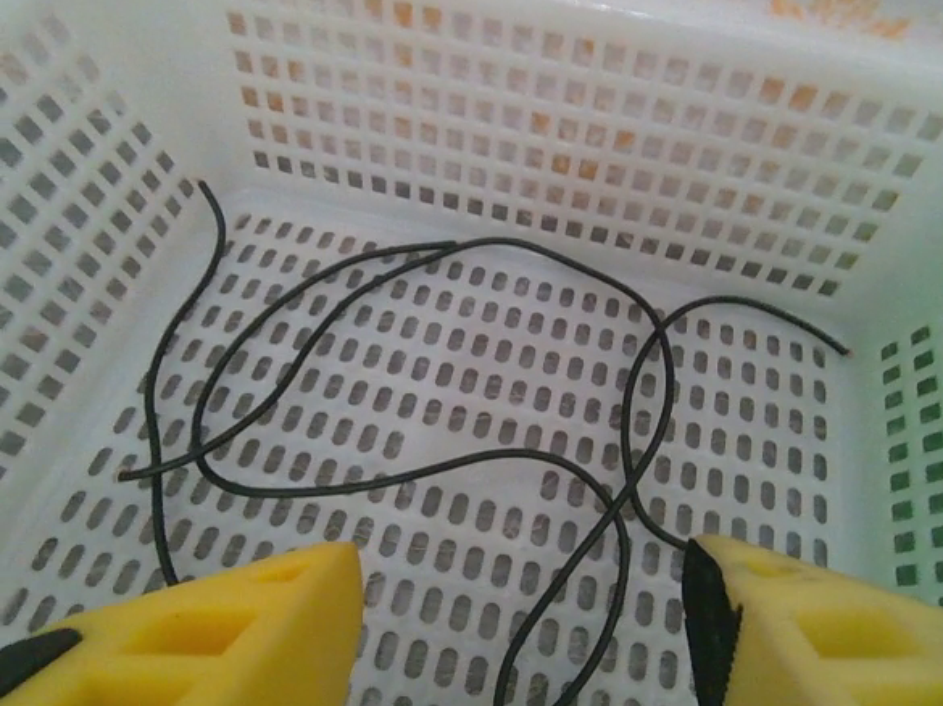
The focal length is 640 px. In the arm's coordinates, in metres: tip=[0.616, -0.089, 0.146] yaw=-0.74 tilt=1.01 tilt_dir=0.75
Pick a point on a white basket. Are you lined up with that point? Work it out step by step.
White basket: at (566, 94)
Going straight down, the gripper lands at: (476, 650)
Offset right in the image ≈ 0.025 m
Offset up in the image ≈ 0.169 m
Image right, in the arm's axes = (cos(yaw), sin(yaw)) = (cos(-0.74), sin(-0.74)) = (0.738, -0.674)
Image up, in the arm's axes = (-sin(yaw), cos(yaw)) = (0.674, 0.738)
Move = offset right × image right + offset up × image up = 0.025 × (0.738, -0.674) + 0.169 × (0.674, 0.738) = (0.132, 0.108) m
Goal = tip + move = (0.616, -0.089) + (0.132, 0.108) = (0.748, 0.019) m
Length of the move = √(0.132² + 0.108²) = 0.171 m
Lined up (within 0.02 m)? 0.171 ≥ 0.02, so no
